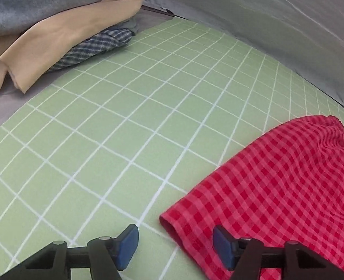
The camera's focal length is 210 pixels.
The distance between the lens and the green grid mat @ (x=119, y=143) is 209 mm.
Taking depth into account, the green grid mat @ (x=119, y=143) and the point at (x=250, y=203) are 138 mm apart.
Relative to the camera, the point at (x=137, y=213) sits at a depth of 167 mm.
